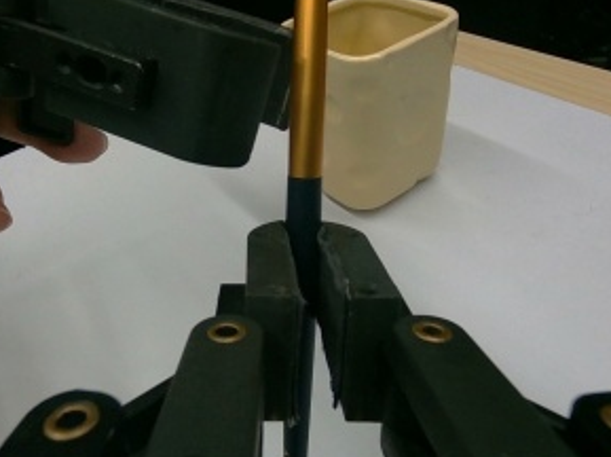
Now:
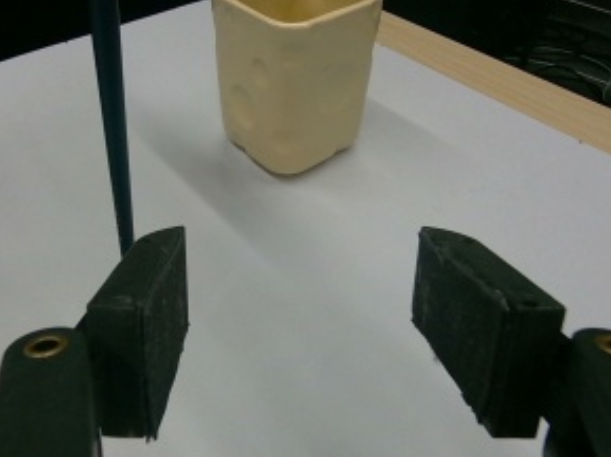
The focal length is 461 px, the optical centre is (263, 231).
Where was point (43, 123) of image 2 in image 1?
[123, 175]
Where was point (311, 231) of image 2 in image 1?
[397, 268]
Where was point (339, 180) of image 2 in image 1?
[422, 212]
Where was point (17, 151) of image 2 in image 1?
[101, 203]
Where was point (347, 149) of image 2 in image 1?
[429, 178]
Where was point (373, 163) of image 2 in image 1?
[458, 191]
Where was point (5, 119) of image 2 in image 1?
[89, 173]
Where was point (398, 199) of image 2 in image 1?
[491, 228]
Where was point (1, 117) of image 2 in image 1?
[85, 172]
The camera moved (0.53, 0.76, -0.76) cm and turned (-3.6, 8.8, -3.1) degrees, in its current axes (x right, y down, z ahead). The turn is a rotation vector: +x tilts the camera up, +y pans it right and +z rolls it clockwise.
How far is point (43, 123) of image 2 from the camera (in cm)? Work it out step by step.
Same point in image 1: (123, 175)
Lens distortion: small
With the camera's turn undone = (123, 175) rotated by (3.6, -8.8, 3.1) degrees = (44, 131)
Parallax in y = 131 - 123 = 8 px, too small to triangulate
Depth ≈ 36.5 cm
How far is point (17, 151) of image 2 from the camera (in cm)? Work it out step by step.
Same point in image 1: (101, 203)
Lens distortion: small
With the camera's turn undone = (101, 203) rotated by (3.6, -8.8, 3.1) degrees = (18, 159)
Parallax in y = 159 - 151 = 8 px, too small to triangulate
Depth ≈ 34.2 cm
